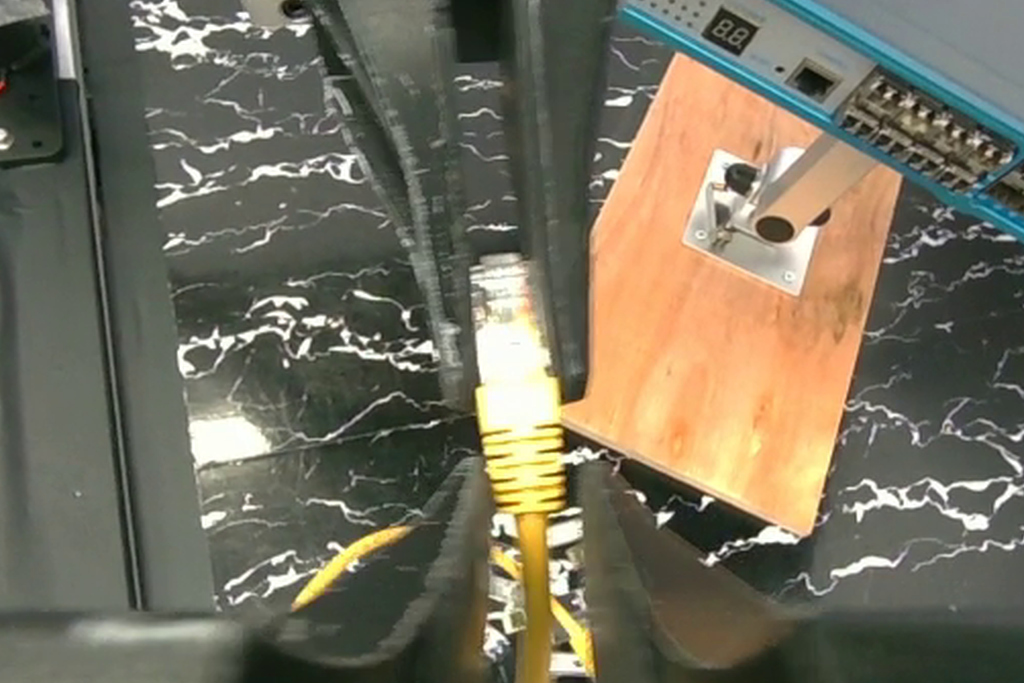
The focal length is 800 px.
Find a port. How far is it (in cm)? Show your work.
Location: (896, 117)
Endpoints: (908, 166), (944, 105)
Size in the image = sqrt((944 - 908)**2 + (166 - 105)**2) = 71 px
Actual size ~ 2.5 cm
Depth = focal length * actual size / size in the image = 800 * 2.5 / 71 = 28.2 cm
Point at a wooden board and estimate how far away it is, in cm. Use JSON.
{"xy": [721, 372], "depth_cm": 57.1}
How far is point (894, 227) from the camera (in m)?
0.672
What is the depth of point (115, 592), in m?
0.450
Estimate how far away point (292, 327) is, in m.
0.532
